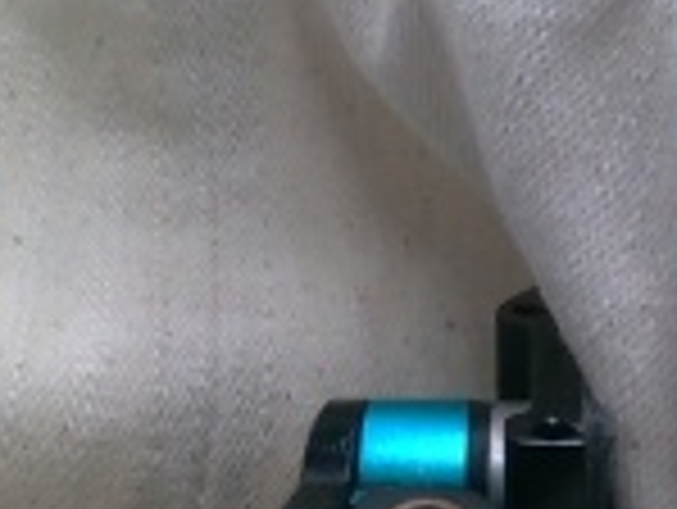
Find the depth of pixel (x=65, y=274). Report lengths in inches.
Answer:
Approximately 5.4 inches.
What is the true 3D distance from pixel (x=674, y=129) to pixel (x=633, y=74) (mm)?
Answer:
Somewhere around 6 millimeters.
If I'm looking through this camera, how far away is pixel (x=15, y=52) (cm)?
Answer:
14.7 centimeters, roughly.
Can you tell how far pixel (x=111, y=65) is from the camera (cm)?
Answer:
Approximately 14.6 centimeters.
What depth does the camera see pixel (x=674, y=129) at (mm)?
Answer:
Roughly 79 millimeters.
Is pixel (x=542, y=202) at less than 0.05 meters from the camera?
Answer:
no
